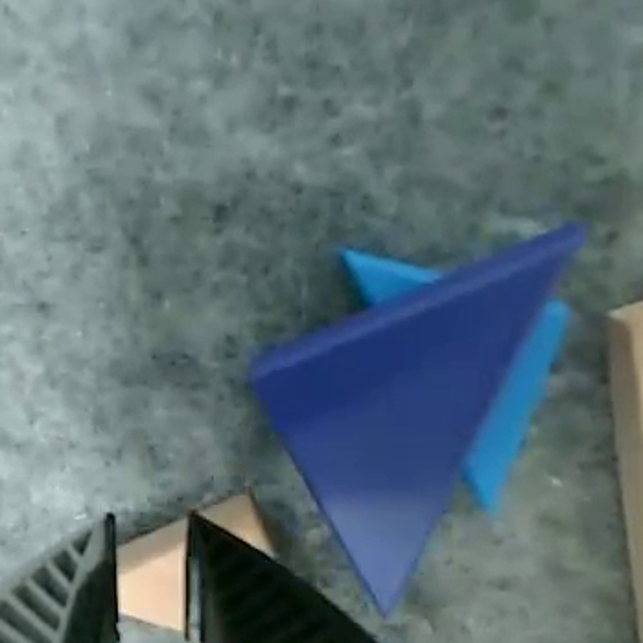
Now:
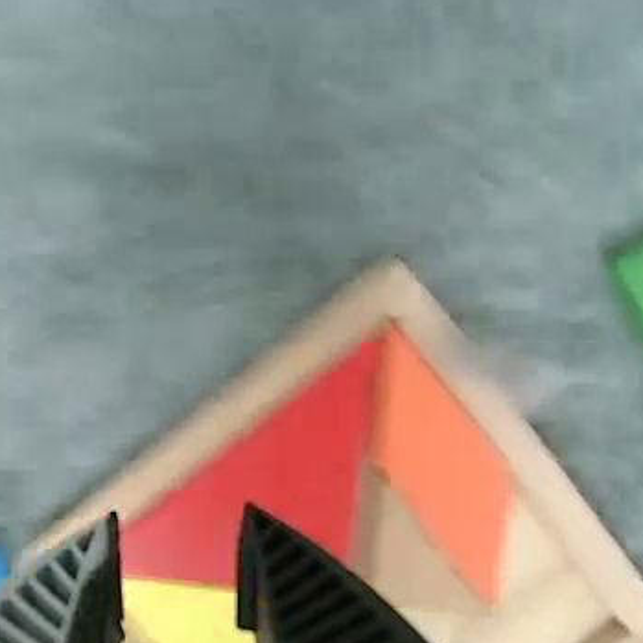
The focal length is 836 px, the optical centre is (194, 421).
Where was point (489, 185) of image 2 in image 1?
out of view
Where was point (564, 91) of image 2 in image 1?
out of view
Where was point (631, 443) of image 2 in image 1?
out of view
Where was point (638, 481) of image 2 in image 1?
out of view
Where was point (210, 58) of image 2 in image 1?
out of view
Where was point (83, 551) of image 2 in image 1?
on the gripper
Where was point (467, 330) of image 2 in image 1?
out of view
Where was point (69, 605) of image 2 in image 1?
on the gripper
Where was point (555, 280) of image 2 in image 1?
out of view
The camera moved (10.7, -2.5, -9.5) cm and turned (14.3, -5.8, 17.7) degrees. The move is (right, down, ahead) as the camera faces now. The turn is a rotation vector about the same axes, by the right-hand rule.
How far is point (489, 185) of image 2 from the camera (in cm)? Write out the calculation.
In image 1: out of view, so can't triangulate
Depth by eye ~ 18.1 cm
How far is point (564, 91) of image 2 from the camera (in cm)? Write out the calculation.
In image 1: out of view, so can't triangulate
Depth by eye ~ 17.7 cm
